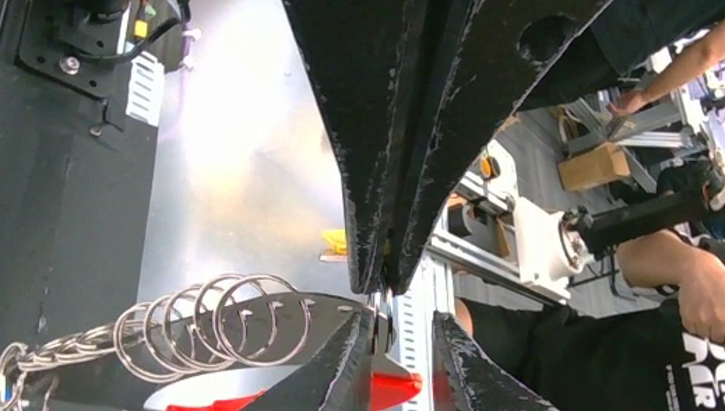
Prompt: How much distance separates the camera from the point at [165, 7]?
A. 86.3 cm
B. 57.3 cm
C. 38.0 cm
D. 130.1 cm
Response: B

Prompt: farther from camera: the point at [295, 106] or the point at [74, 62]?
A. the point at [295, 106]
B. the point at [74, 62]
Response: A

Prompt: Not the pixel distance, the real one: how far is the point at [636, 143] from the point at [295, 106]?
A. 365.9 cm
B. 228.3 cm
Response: A

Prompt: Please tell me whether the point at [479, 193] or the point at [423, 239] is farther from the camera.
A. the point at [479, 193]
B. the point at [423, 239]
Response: A

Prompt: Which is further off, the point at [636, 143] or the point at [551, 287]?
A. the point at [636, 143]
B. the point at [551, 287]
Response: A

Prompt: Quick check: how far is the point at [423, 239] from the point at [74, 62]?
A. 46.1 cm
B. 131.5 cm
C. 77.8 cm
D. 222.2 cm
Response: A

